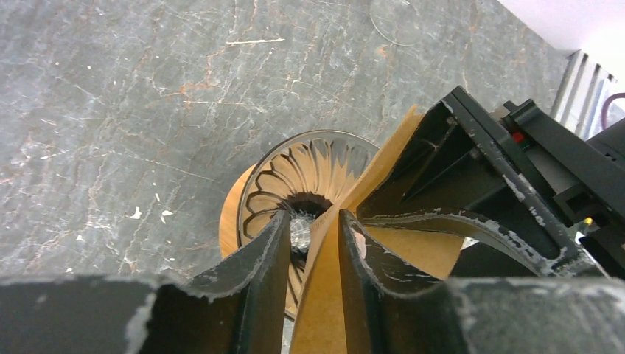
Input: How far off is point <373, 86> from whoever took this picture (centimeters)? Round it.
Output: Point <373, 86> sits about 40 centimeters away.
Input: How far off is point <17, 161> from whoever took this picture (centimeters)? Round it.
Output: Point <17, 161> sits about 27 centimeters away.
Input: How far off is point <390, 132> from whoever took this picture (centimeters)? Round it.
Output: Point <390, 132> sits about 39 centimeters away.
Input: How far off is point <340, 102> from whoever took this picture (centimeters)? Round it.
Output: Point <340, 102> sits about 38 centimeters away.
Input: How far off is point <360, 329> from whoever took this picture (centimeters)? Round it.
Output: Point <360, 329> sits about 7 centimeters away.
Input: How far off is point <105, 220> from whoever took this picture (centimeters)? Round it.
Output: Point <105, 220> sits about 28 centimeters away.
